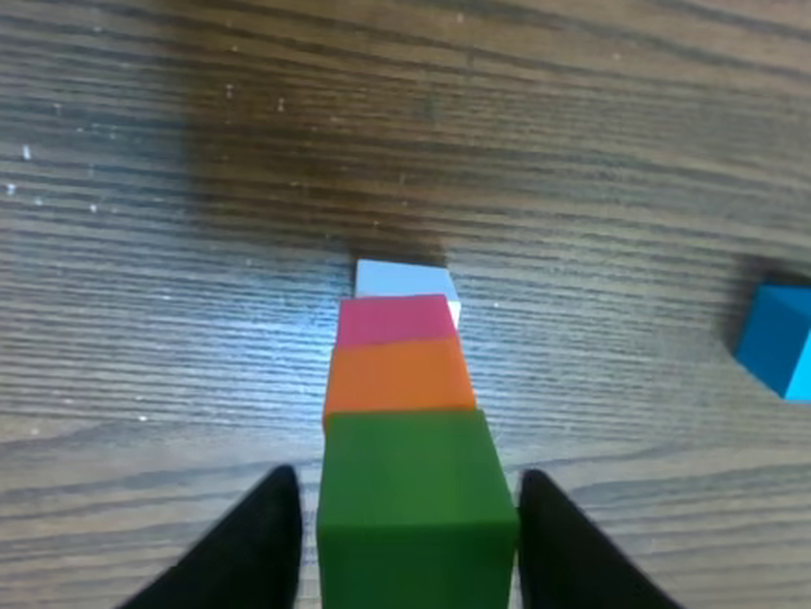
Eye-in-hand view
The forward distance from the fingertips along the gripper's axis to the orange cube near (x=404, y=374) is 0.018 m.
Straight-line range from the fingertips to the green cube near (x=417, y=517): 0.022 m.
The sideways and vertical offset from the gripper's axis to the orange cube near (x=404, y=374) is 0.002 m to the left and 0.012 m up.
